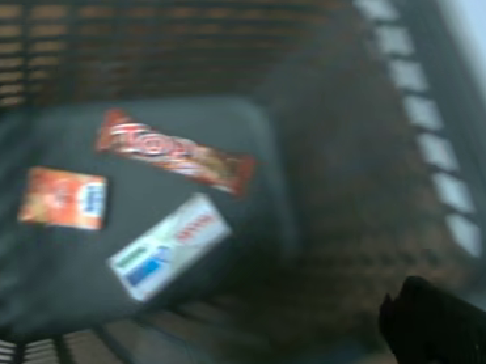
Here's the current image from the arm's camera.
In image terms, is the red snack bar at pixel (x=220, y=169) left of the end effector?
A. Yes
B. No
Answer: B. No
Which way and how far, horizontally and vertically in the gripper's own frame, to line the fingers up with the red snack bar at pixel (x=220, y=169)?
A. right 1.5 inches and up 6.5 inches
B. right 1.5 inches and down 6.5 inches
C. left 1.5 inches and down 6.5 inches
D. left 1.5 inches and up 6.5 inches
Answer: B. right 1.5 inches and down 6.5 inches
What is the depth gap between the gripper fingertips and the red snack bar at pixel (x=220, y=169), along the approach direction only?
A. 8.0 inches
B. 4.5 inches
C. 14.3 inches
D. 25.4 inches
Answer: C. 14.3 inches
